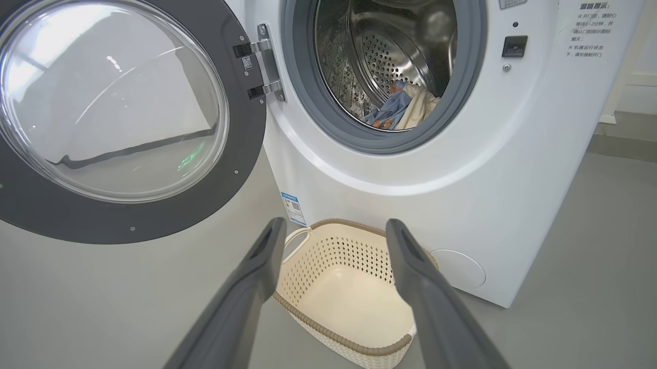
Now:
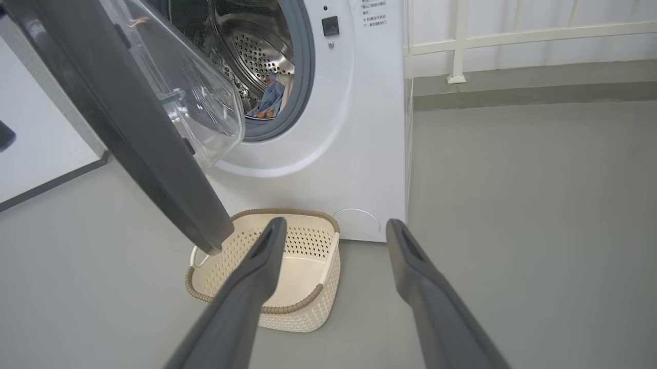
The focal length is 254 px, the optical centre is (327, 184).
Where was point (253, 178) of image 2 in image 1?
[354, 188]
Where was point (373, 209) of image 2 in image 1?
[485, 261]
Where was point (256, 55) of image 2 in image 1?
[382, 58]
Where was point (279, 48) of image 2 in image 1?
[409, 54]
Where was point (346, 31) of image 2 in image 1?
[535, 56]
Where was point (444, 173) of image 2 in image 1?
[573, 234]
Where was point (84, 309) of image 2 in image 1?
[174, 261]
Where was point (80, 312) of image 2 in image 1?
[170, 263]
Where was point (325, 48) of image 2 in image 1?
[497, 71]
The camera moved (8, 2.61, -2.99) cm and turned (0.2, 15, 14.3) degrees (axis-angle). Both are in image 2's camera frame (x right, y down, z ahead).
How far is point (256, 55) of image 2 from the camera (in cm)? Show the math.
Match in image 1: (382, 58)
Lens distortion: small
Corrected for the turn = (382, 58) rotated by (-0.2, -15, -14.3) degrees = (283, 58)
Disparity in x = 283 - 256 = 27 px
Pixels from centre = 283 - 327 = -44 px
Depth = (focal length * move right - pixels from centre * move ahead) / disparity = (254 * 8 - (-44) * (-2.99)) / 27 = (2032 - 131.56) / 27 = 1900.44 / 27 = 70.4 cm
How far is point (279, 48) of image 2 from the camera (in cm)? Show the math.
Match in image 1: (409, 54)
Lens distortion: small
Corrected for the turn = (409, 54) rotated by (-0.2, -15, -14.3) degrees = (308, 52)
Disparity in x = 308 - 279 = 29 px
Pixels from centre = 308 - 327 = -19 px
Depth = (focal length * move right - pixels from centre * move ahead) / disparity = (254 * 8 - (-19) * (-2.99)) / 29 = (2032 - 56.81) / 29 = 1975.19 / 29 = 68.1 cm
